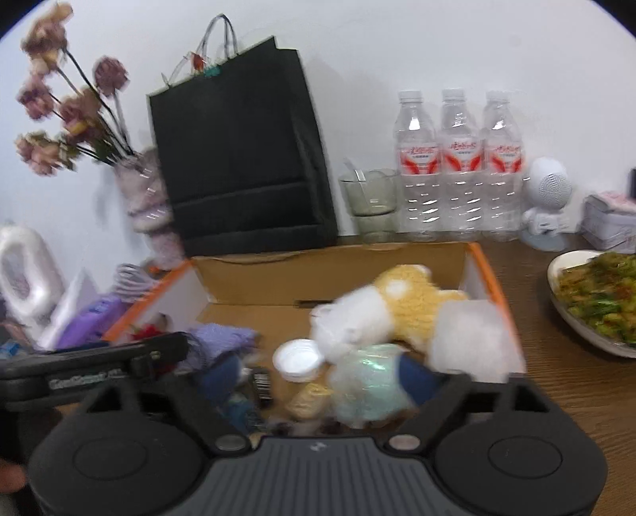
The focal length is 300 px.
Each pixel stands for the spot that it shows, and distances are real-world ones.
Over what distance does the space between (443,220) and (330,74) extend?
0.29 m

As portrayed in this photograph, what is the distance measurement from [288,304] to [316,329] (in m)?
0.11

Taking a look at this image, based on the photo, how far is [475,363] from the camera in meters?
0.13

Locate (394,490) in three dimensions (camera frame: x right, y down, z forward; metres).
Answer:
(0.013, 0.036, 0.042)

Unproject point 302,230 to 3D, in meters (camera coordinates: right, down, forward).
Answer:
(-0.024, -0.075, 0.402)

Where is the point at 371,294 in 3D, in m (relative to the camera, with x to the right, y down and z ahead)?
(0.043, 0.008, 0.245)

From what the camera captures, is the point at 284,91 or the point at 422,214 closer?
the point at 284,91

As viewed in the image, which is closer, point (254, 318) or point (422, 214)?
point (254, 318)

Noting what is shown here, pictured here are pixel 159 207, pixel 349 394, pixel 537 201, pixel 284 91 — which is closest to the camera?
pixel 349 394

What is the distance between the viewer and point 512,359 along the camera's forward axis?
0.13 meters

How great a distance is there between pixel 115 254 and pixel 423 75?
2.964ft

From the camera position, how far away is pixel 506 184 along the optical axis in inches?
13.41

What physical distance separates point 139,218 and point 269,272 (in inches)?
12.94

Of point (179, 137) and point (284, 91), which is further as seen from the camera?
point (179, 137)

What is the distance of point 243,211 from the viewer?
41.4cm

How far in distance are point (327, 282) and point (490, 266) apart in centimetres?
21.8

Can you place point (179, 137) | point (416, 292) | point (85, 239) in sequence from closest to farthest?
point (416, 292)
point (179, 137)
point (85, 239)

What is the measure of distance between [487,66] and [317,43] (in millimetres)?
259

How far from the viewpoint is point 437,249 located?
0.869 ft

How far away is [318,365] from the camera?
242 mm

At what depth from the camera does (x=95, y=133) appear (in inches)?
13.24

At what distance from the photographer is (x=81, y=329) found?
26.1 cm

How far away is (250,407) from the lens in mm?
196
